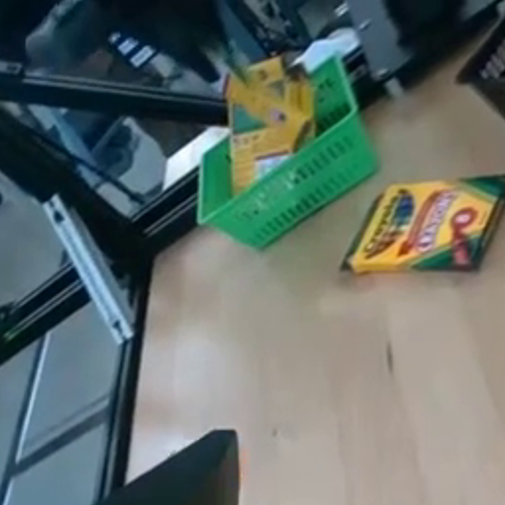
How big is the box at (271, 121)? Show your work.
Real span: about 8.5 cm
Endpoints: (267, 62), (275, 166)
Span in the image = sqrt((275 - 267)^2 + (166 - 62)^2) = 104 px
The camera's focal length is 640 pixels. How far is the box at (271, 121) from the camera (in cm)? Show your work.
Depth = focal length * real span / span in the image = 640 * 8.5 / 104 = 52.3 cm
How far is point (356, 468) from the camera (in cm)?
35.5
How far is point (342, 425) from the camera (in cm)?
37.9
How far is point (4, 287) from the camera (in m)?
3.377
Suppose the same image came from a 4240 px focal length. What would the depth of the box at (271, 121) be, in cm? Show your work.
Depth = focal length * real span / span in the image = 4240 * 8.5 / 104 = 346.5 cm
